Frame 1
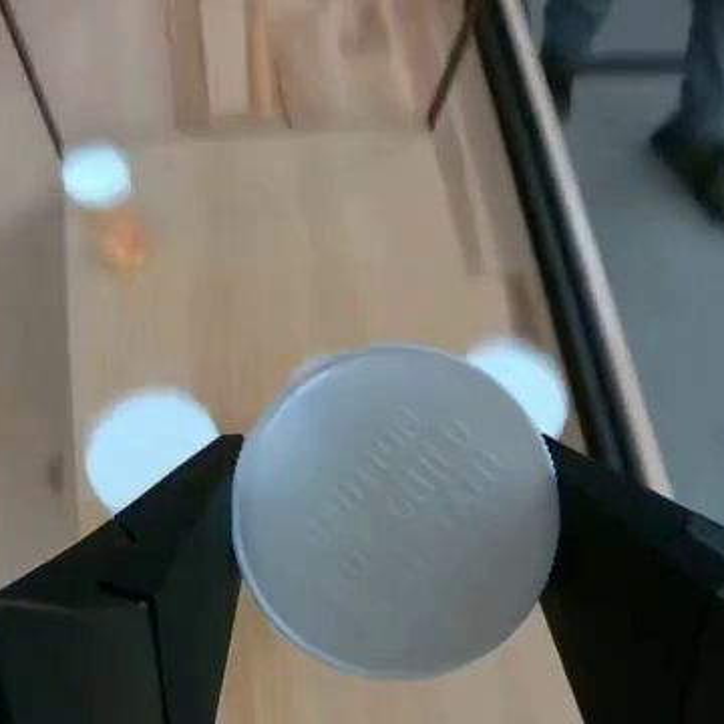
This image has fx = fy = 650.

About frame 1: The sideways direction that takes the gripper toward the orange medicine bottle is left.
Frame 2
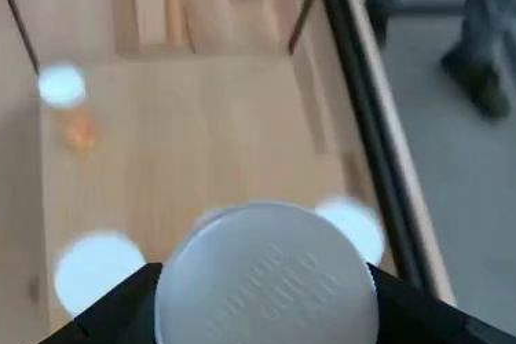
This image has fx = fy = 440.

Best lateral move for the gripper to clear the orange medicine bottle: right.
